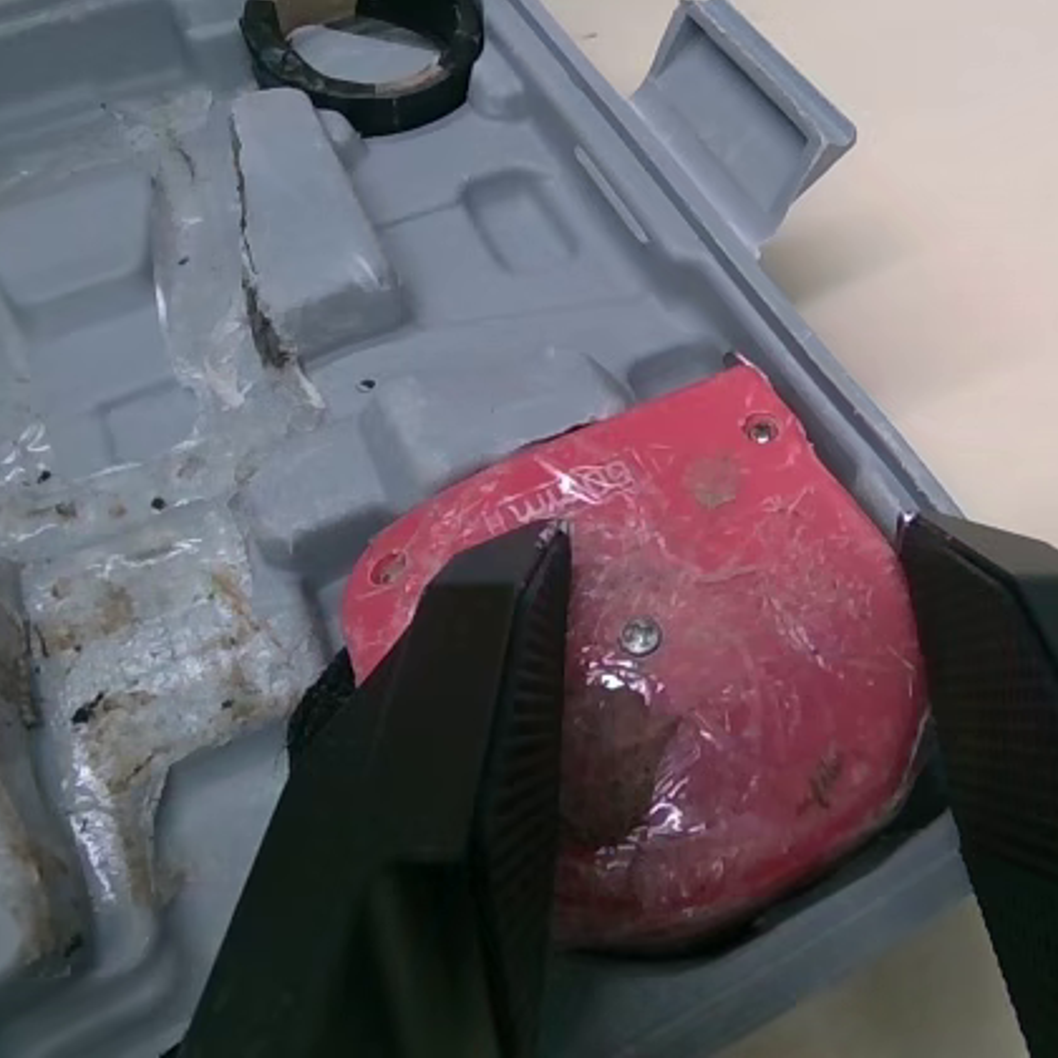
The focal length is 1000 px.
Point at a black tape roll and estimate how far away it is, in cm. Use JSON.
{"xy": [361, 94], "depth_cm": 17.3}
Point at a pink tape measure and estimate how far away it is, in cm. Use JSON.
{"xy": [661, 608], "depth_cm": 10.5}
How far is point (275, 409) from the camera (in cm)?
14.2
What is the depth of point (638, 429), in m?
0.121
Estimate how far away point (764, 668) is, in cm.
10.1
